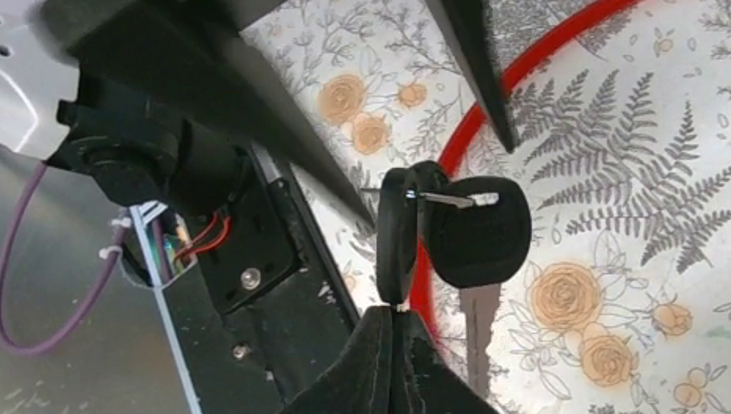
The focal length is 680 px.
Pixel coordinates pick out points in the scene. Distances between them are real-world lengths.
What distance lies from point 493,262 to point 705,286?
22.5 centimetres

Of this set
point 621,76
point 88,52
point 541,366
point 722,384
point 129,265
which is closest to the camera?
point 88,52

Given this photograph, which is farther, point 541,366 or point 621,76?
point 621,76

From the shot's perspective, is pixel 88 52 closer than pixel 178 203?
Yes

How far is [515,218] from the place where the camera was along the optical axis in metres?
0.164

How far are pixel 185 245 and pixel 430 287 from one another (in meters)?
0.199

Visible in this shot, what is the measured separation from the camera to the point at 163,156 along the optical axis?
419 mm

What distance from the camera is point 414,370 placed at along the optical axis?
103 mm

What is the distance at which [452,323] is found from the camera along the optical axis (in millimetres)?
395

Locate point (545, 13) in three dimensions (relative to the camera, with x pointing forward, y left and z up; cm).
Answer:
(43.5, -11.5, 12.4)

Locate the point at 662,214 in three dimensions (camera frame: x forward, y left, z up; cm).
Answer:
(36.0, -16.2, -0.4)

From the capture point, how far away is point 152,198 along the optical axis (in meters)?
0.448

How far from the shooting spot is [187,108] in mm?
170

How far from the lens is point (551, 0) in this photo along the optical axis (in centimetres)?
43.6

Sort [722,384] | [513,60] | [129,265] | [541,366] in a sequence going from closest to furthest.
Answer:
[722,384] → [541,366] → [513,60] → [129,265]

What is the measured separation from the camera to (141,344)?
49.8 cm

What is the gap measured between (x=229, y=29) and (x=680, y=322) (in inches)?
10.46

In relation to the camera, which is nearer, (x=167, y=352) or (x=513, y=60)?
(x=513, y=60)

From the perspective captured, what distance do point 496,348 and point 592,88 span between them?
0.542ft

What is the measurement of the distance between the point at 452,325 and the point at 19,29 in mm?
286

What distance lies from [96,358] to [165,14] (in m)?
0.427

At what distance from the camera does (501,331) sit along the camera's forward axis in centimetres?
38.1

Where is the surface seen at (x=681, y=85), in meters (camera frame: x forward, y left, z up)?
(0.379, -0.180, 0.069)
